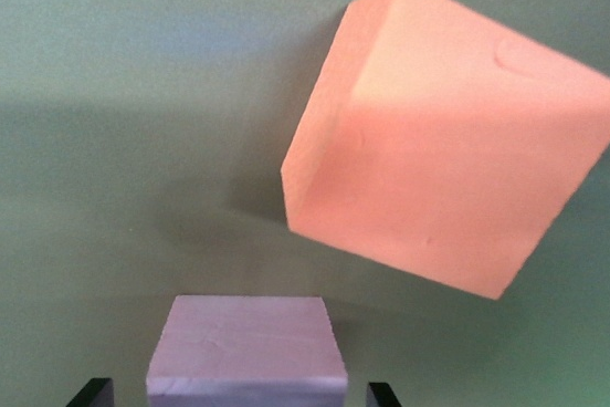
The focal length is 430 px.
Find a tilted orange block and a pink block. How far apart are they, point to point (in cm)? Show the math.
Tilted orange block: at (440, 136), depth ≈ 9.7 cm
Pink block: at (243, 387), depth ≈ 12.5 cm
Difference in the image plane ≈ 8.1 cm
Depth difference = 12.5 - 9.7 = 2.8 cm
Distance = √(difference in the image plane² + depth difference²) = √(8.1² + 2.8²) = 8.6 cm
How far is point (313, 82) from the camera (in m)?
0.146
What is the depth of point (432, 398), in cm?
20.7
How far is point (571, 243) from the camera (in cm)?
17.3
